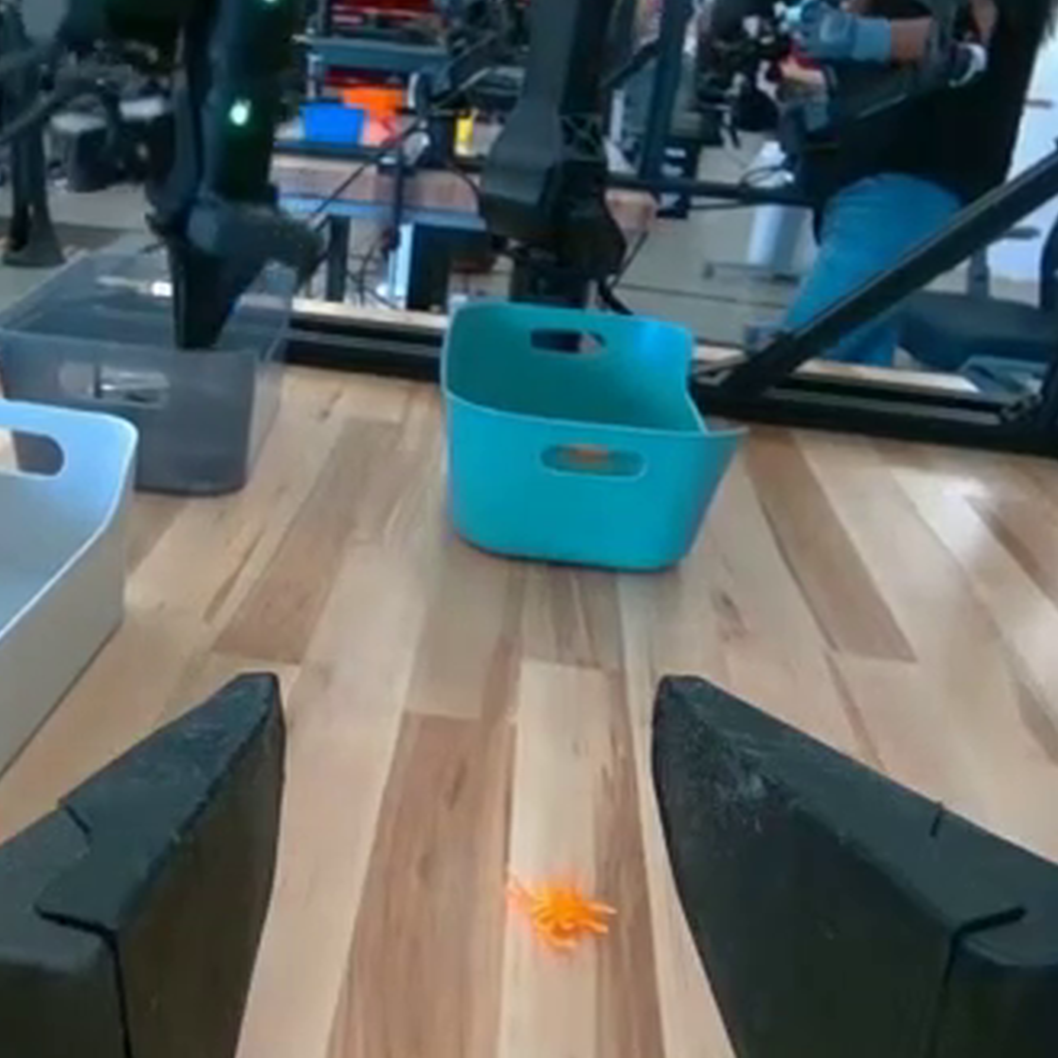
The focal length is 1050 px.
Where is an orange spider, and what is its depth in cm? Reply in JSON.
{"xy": [564, 914], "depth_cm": 31.9}
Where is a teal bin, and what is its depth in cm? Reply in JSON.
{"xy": [586, 455], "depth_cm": 49.4}
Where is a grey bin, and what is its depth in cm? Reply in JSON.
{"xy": [194, 458], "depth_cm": 54.8}
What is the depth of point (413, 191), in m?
1.781
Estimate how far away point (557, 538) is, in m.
0.507
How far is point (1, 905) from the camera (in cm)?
6.1
